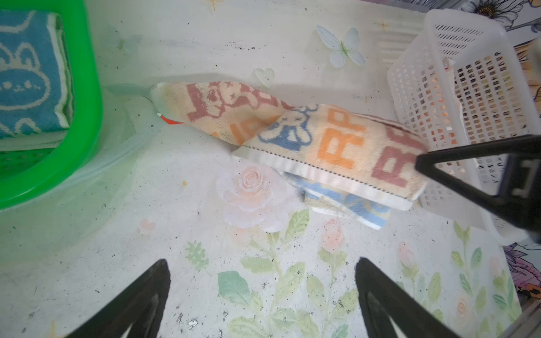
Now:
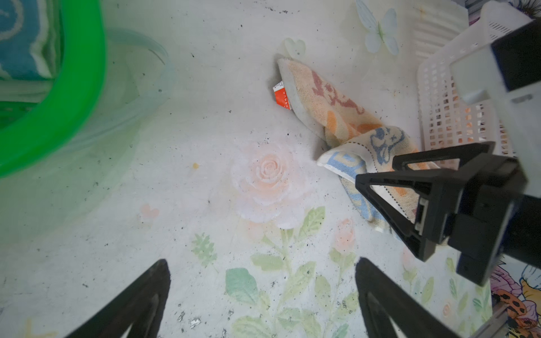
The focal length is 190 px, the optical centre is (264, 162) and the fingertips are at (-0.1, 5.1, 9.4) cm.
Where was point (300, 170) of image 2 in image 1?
[280, 178]
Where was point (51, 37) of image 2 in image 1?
[69, 98]
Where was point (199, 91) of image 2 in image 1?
[184, 122]
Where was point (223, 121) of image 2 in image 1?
[206, 143]
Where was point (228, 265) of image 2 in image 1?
[219, 268]
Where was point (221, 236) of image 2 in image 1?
[212, 243]
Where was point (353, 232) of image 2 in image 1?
[340, 231]
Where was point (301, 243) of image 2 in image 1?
[288, 245]
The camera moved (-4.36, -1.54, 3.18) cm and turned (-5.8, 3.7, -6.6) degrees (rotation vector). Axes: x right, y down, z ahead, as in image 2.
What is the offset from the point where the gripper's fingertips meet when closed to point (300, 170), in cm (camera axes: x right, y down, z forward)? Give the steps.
Same point in image 1: (280, 178)
Lens distortion: small
Corrected for the turn = (280, 178) rotated by (5.8, -3.7, 6.6) degrees = (267, 160)
Shift in x = 267 - 300 = -33 px
Pixels from centre = 267 - 264 = 3 px
Depth = (focal length * move right - pixels from centre * move ahead) / shift = (190 * (-4.36) - 3 * 3.18) / (-33) = (-828.4 - 9.54) / (-33) = -837.94 / (-33) = 25.4 cm
Right of the camera = (x - centre x) * depth / focal length = (300 - 264) * 25.4 / 190 = 4.8 cm
Down from the camera = (y - centre y) * depth / focal length = (170 - 162) * 25.4 / 190 = 1.1 cm
From the fingertips = (right, down, depth) - fingertips = (4.8, 1.1, 25.4) - (-0.1, 5.1, 9.4) = (4.9, -4.0, 16.0) cm
Between the fingers? no
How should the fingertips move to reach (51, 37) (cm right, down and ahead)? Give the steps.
Same point in image 1: (69, 98)
Lens distortion: small
Corrected for the turn = (69, 98) rotated by (5.8, -3.7, 6.6) degrees = (42, 44)
Shift in x = 42 - 51 = -9 px, too small to triangulate
Estimated depth: about 14.0 cm
Right of the camera: about -15.8 cm
Down from the camera: about -8.7 cm
From the fingertips = (right, down, depth) - fingertips = (-15.8, -8.7, 14.0) - (-0.1, 5.1, 9.4) = (-15.7, -13.8, 4.6) cm
Between the fingers? no
